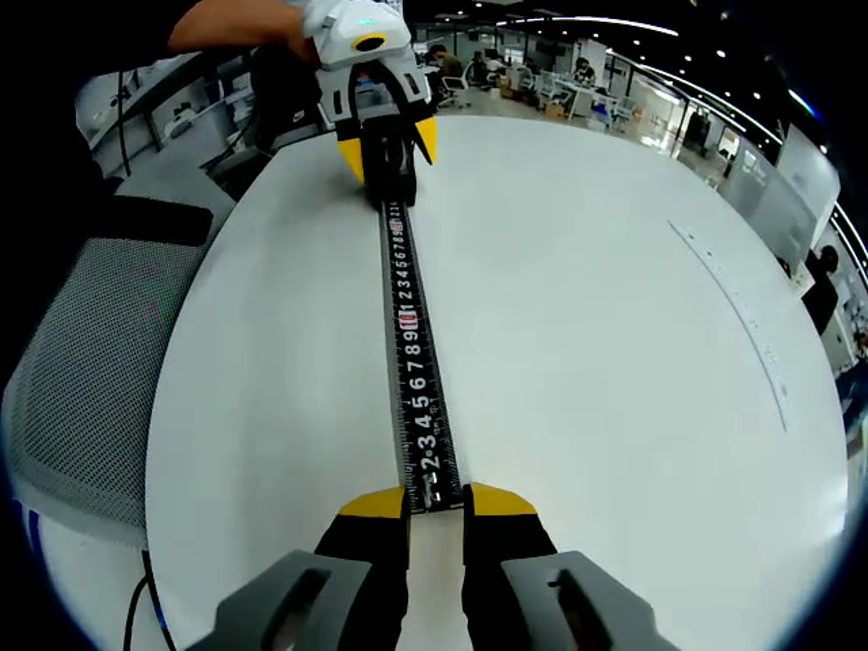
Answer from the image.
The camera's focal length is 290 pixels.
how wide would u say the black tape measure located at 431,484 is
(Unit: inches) Approximately 0.9in.
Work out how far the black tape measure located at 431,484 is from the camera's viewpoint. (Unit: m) Somewhere near 0.114m.
